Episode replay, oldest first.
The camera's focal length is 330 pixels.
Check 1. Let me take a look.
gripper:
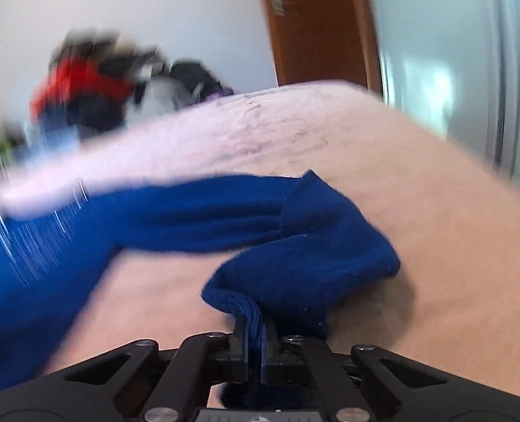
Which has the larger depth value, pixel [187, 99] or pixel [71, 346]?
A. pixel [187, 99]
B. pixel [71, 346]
A. pixel [187, 99]
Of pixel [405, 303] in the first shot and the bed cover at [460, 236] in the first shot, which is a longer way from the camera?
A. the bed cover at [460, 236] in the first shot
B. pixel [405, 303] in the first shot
A. the bed cover at [460, 236] in the first shot
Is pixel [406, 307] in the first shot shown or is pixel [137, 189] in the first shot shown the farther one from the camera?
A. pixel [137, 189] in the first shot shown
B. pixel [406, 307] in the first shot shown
A. pixel [137, 189] in the first shot shown
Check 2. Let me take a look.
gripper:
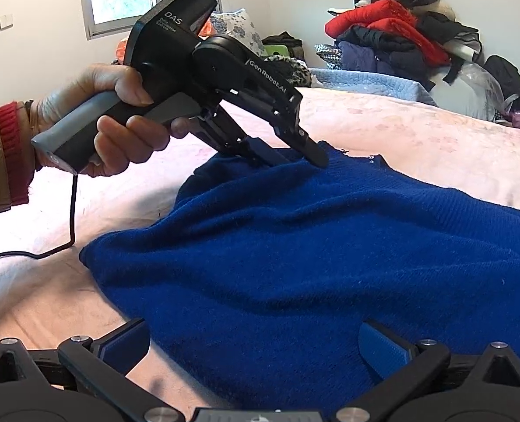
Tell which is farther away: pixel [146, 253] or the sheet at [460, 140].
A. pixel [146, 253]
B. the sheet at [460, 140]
B. the sheet at [460, 140]
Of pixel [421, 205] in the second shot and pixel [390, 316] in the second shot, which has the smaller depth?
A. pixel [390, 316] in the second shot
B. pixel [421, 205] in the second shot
A. pixel [390, 316] in the second shot
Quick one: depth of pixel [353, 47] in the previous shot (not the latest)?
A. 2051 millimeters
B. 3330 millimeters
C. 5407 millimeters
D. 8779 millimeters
A. 2051 millimeters
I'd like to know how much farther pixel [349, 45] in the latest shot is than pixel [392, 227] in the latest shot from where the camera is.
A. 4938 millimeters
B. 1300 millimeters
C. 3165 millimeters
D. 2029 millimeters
B. 1300 millimeters
